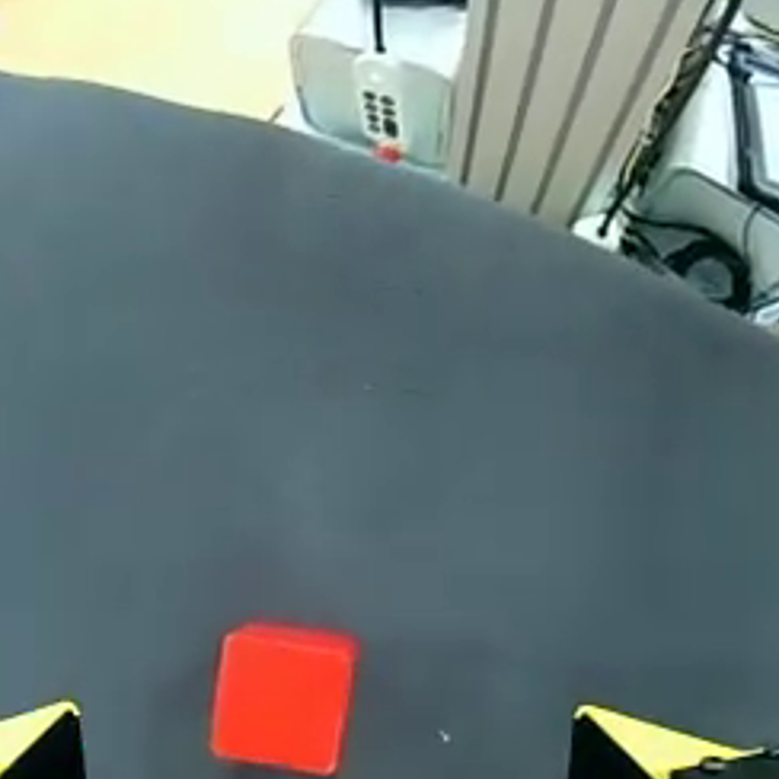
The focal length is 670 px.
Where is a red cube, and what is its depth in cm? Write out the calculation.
Pixel: (282, 697)
Edges: (216, 686), (348, 707)
Size in pixels = √((348 - 216)² + (707 - 686)²) = 134 px
Physical size ≈ 3.1 cm
Depth = focal length × physical size / size in pixels = 670 × 3.1 / 134 = 15.5 cm
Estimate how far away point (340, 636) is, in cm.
17.7
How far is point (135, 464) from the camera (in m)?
0.19
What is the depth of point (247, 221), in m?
0.20
